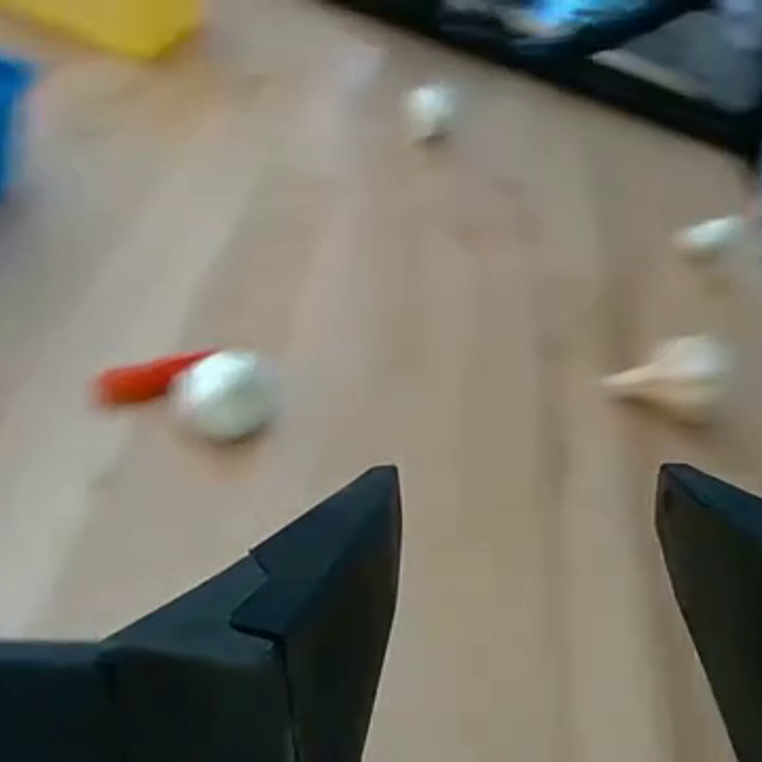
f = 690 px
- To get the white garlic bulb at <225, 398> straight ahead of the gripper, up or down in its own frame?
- down
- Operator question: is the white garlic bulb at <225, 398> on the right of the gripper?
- no
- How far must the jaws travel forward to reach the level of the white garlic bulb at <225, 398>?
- 6.5 inches
